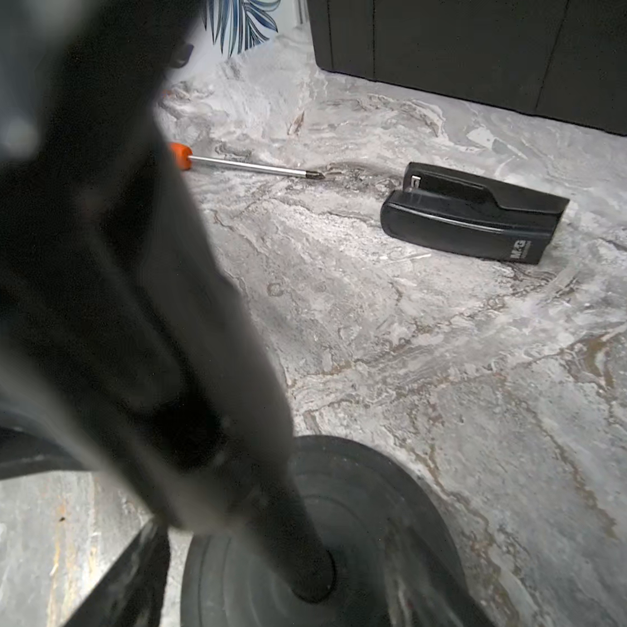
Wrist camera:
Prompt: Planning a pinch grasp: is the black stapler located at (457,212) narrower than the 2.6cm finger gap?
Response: no

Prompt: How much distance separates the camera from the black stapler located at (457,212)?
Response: 23.7cm

